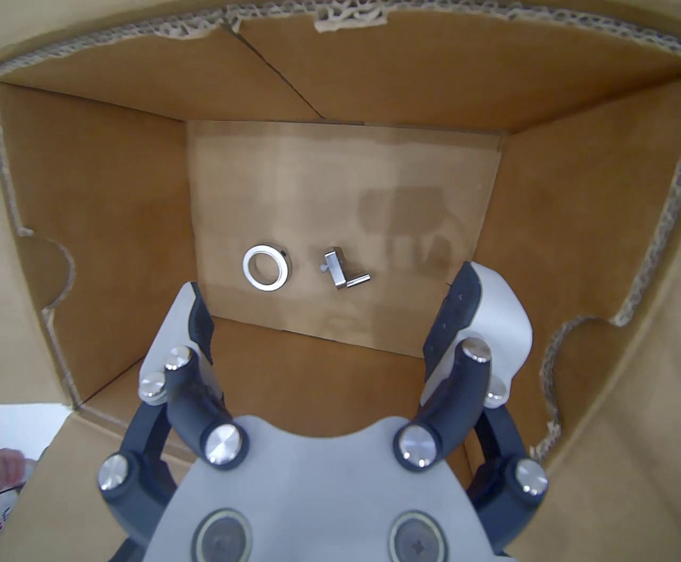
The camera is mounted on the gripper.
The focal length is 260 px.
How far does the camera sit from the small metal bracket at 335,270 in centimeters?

The camera is 23.4 cm from the small metal bracket at 335,270.

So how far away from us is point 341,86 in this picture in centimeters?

The depth is 13.0 cm.

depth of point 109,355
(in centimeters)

About 20.7 cm.

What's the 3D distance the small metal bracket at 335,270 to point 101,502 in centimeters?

It's about 23.6 cm.

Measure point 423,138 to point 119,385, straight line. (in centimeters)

About 33.0 cm, straight-line.

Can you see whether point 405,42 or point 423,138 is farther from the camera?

I'd go with point 423,138.

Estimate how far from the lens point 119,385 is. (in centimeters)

I'd estimate 20.8 cm.

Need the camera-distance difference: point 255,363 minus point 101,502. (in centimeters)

Point 255,363 is 10.1 cm farther back.

